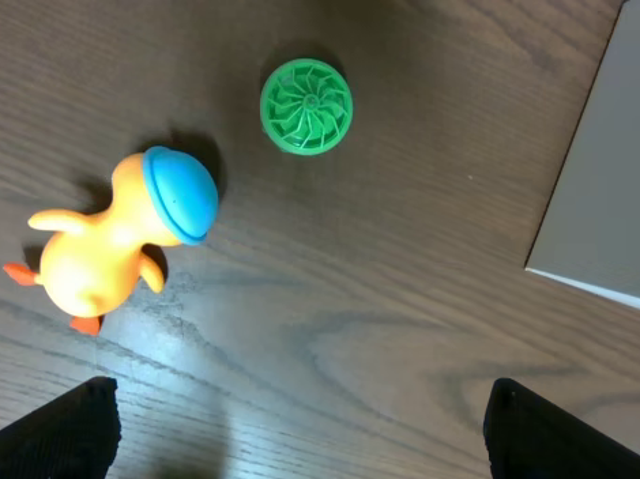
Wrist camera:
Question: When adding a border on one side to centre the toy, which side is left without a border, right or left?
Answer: right

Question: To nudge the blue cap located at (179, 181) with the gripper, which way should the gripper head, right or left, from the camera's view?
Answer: left

